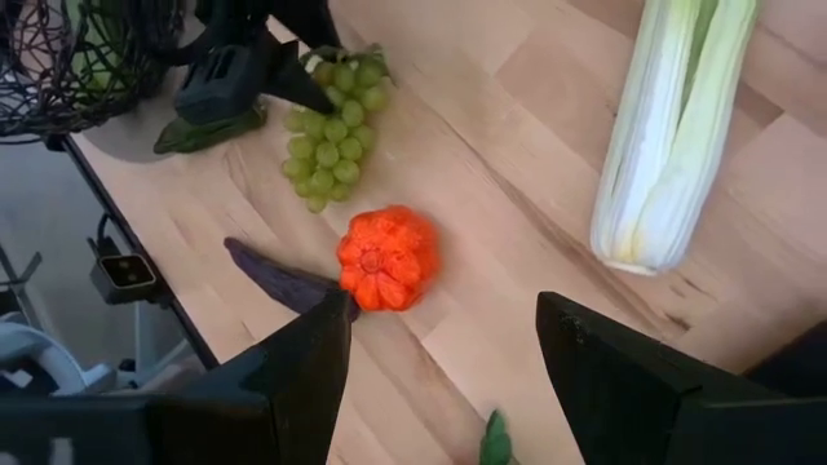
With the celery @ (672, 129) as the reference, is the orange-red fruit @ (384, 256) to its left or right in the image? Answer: left
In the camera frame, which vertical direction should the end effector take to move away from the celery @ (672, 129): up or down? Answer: down
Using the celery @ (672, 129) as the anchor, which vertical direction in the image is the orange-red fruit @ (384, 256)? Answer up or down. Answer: down
